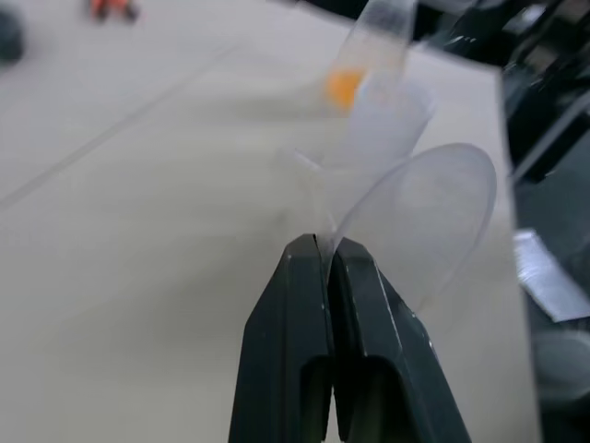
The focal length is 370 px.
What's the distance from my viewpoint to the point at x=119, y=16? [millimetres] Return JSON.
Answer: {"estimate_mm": 486}
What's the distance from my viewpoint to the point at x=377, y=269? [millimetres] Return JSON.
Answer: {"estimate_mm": 74}
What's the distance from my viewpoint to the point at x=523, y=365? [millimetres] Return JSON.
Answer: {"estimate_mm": 243}
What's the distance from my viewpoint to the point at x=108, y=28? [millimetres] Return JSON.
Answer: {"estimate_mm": 456}
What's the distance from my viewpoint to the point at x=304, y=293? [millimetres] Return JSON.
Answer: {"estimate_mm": 67}
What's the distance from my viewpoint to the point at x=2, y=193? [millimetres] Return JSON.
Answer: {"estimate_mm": 249}
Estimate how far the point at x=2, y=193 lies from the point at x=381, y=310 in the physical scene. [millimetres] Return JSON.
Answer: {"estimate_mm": 289}
